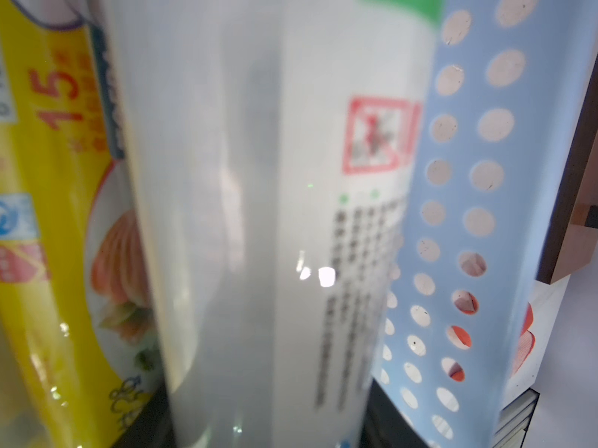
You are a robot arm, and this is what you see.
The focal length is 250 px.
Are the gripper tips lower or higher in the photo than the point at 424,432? higher
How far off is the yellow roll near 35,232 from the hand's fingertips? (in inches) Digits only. 3.2
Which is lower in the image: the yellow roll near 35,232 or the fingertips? the fingertips
